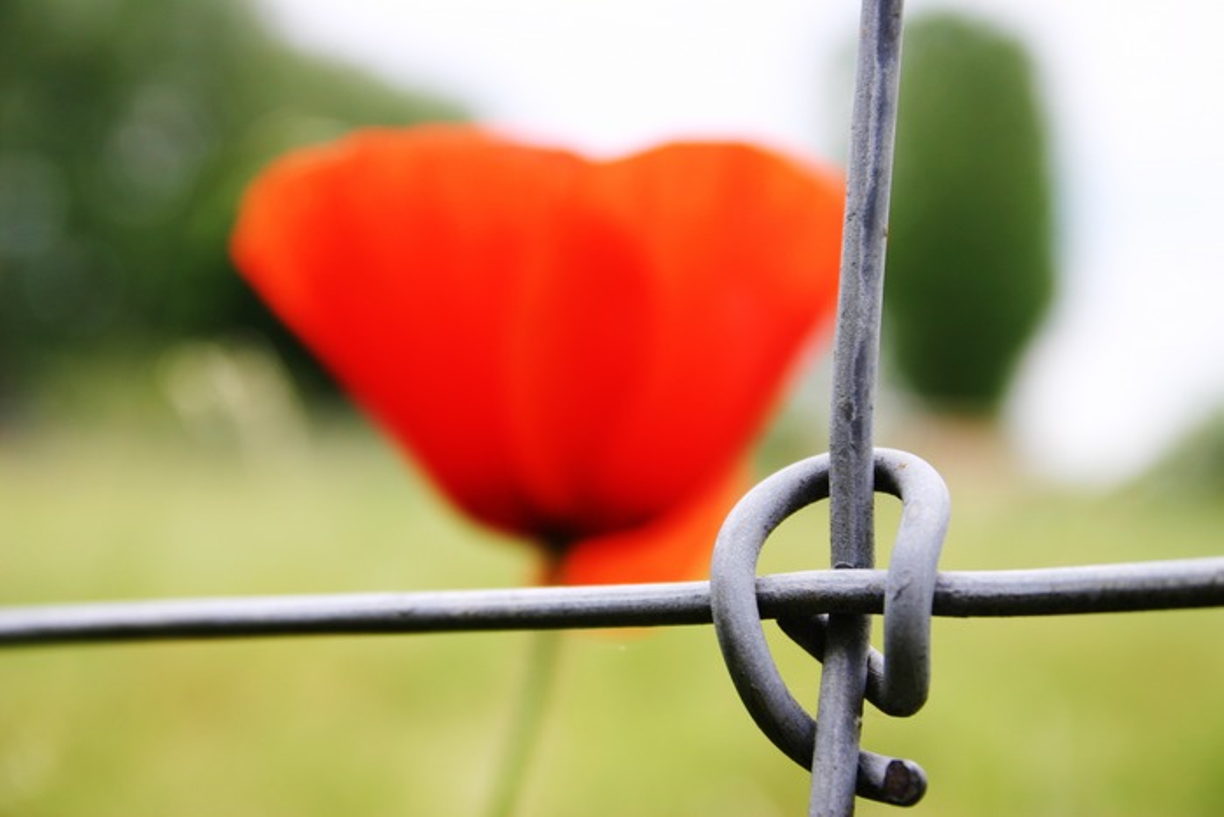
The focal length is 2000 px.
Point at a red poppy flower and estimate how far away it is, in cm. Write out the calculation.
Pixel: (553, 321)
Edge pixels: (238, 231), (778, 384)
Span in pixels = √((778 - 238)² + (384 - 231)²) = 561 px
Physical span ≈ 6.4 cm
Depth = focal length · physical span / span in pixels = 2000 · 6.4 / 561 = 22.8 cm
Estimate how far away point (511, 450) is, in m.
0.231
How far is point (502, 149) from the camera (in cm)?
22.3
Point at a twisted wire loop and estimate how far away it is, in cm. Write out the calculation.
Pixel: (808, 632)
Edge pixels: (826, 457), (857, 793)
Span in pixels = √((857 - 826)² + (793 - 457)²) = 337 px
Physical span ≈ 2.7 cm
Depth = focal length · physical span / span in pixels = 2000 · 2.7 / 337 = 16.0 cm
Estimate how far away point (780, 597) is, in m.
0.164
